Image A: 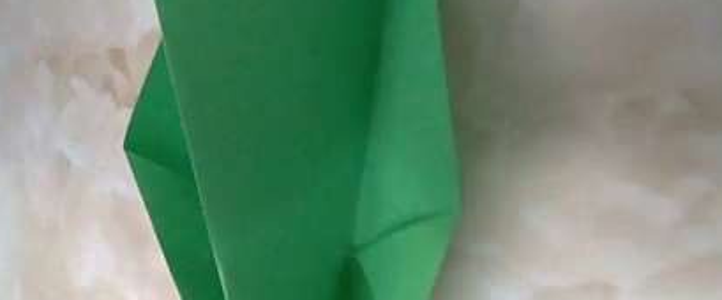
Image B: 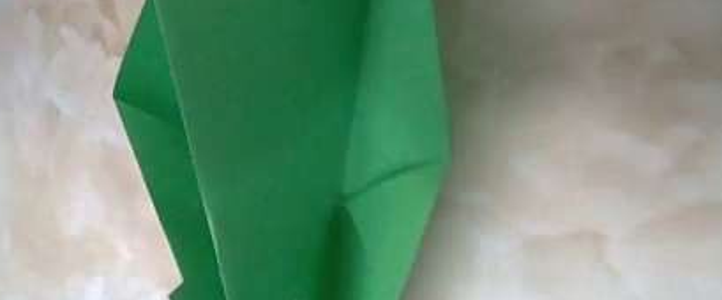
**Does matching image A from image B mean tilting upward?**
Yes.

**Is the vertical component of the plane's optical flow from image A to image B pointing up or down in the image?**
Up.

